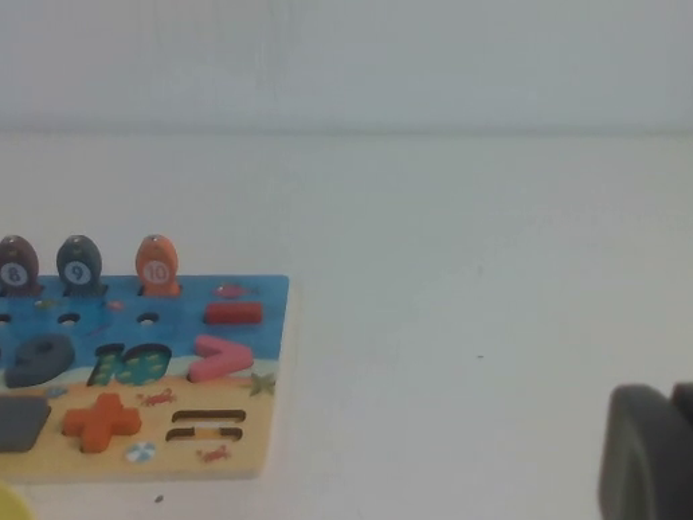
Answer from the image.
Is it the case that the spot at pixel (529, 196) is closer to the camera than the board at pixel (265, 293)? No
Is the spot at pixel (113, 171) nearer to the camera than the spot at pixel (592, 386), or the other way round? The spot at pixel (592, 386)
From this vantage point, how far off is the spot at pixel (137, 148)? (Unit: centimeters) 75.0cm
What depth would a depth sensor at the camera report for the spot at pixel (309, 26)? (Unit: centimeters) 71.9cm
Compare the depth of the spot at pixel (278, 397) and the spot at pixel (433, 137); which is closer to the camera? The spot at pixel (278, 397)
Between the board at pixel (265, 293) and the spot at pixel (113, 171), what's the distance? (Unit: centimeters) 27.0cm
